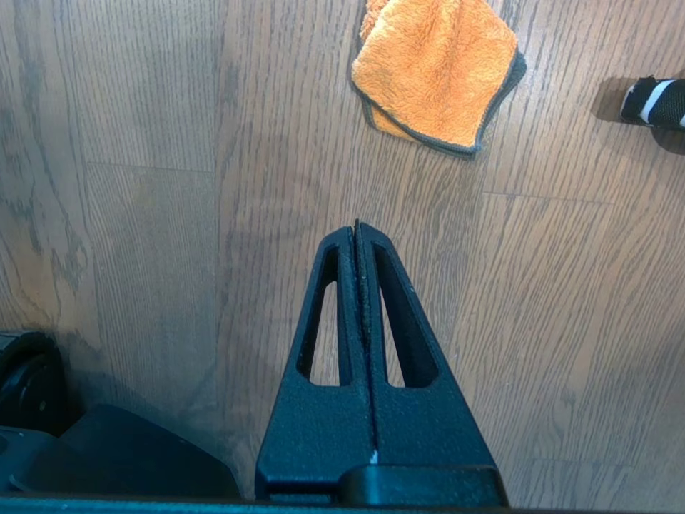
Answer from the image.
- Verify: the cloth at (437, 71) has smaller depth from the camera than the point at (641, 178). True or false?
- True
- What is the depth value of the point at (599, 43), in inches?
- About 15.6 in from the camera.
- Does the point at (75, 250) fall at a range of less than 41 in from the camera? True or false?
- True
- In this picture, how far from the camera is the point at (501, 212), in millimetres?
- The camera is 447 mm from the point at (501, 212).
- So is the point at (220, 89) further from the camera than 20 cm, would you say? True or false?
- True
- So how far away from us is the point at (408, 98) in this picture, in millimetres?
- The camera is 373 mm from the point at (408, 98).
